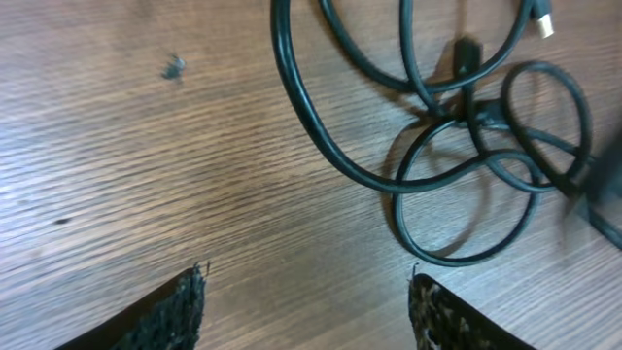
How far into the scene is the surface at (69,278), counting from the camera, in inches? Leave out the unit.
4.9
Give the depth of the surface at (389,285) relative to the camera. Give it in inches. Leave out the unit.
7.3
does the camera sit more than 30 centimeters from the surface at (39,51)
No
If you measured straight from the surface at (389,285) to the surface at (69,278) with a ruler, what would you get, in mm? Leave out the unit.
157
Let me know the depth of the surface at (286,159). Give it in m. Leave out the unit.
0.152
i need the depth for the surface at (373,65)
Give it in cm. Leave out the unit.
16.3
